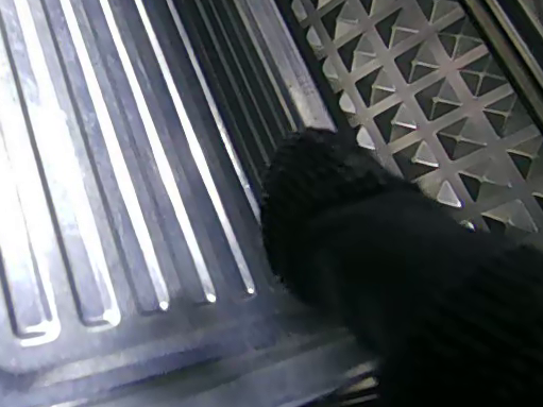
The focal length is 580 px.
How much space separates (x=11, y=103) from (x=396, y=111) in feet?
0.737

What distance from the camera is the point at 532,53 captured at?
0.263 meters

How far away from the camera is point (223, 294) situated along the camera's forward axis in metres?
0.117

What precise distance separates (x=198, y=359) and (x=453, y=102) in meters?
0.214

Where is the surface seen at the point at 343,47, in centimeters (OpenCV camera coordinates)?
(3.5, -8.0, 30.9)

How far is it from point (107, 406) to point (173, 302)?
2.6cm

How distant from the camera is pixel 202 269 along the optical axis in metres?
0.118

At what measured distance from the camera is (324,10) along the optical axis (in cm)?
31.2

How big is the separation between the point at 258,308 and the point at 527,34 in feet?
0.652

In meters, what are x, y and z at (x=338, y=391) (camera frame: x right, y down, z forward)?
(0.013, 0.038, 0.125)

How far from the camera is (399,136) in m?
0.296

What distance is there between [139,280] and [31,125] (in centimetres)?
3.5

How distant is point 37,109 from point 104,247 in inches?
1.15

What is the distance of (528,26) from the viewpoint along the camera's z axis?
263 millimetres

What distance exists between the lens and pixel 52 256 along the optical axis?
3.68 inches

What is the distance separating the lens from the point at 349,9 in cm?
30.6

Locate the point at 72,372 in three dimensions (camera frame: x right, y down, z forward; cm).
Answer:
(-3.1, 2.6, 8.7)

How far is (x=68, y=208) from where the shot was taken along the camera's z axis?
0.100 meters
